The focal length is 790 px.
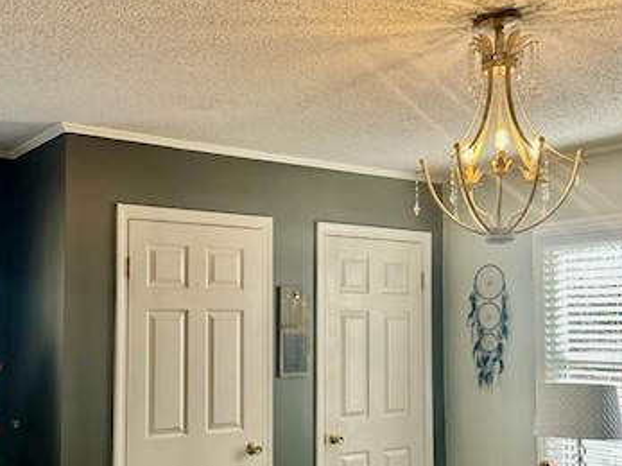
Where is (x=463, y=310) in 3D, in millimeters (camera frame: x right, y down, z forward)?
(920, 479, 4889)

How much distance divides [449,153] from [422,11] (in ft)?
6.63

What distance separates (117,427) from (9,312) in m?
0.95

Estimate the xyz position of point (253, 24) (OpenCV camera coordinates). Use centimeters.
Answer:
(-18, -62, 240)

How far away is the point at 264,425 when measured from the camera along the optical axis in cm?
405

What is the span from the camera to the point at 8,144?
3.94 metres

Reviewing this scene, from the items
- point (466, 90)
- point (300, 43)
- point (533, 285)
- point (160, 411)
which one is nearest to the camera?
point (300, 43)

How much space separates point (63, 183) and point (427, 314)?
2.37m

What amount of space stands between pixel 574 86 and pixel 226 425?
2222 mm

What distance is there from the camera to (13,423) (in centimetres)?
386

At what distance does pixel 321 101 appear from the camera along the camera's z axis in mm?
3293

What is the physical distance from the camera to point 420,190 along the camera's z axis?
195 inches

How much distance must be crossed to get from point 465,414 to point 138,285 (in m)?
2.24

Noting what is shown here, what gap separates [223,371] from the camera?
3938 millimetres

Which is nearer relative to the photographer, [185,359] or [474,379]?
[185,359]

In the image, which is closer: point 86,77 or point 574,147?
point 86,77

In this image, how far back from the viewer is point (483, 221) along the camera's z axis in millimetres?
2392

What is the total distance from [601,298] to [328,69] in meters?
2.17

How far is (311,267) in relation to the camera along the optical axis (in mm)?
4379

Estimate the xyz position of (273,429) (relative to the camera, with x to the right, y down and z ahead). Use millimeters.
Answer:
(-198, 1028, 4085)

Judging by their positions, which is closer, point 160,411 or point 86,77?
point 86,77

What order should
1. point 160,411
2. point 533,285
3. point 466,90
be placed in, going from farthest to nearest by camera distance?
1. point 533,285
2. point 160,411
3. point 466,90

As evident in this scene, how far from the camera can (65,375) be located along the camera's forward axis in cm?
344
